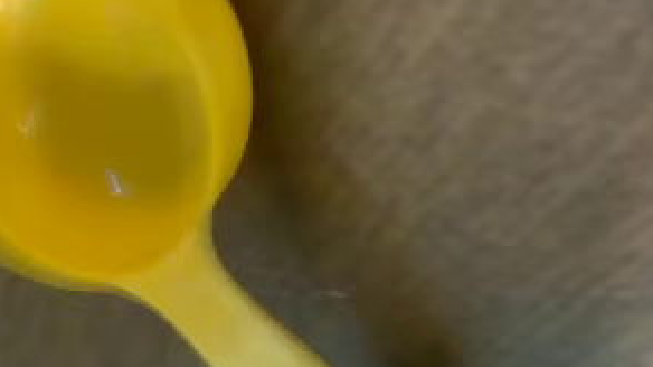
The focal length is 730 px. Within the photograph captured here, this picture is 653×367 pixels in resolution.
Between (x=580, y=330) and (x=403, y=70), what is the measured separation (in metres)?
0.05

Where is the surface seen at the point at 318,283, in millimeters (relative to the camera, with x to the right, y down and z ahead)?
(-2, 19, 140)

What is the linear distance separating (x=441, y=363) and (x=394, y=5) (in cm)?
6.3

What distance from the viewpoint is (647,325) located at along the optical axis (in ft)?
0.39

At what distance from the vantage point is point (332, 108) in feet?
0.41

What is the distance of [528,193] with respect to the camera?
4.64 inches

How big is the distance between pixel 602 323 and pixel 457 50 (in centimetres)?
4.7

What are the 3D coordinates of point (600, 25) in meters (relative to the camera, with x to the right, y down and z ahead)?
(0.035, -0.021, 0.106)

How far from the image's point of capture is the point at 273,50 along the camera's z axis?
128 mm

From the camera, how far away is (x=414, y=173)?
124mm

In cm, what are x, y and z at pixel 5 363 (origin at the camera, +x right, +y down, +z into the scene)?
(-9.5, 5.4, 20.1)

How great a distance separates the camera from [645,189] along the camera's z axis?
0.364 ft

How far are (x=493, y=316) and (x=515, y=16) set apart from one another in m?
0.05

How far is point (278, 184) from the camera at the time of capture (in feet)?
0.45

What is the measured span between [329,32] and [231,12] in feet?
0.06

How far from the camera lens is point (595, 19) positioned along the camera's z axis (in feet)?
0.35

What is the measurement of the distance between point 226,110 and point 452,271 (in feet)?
0.15

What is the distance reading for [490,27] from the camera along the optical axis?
0.11 metres
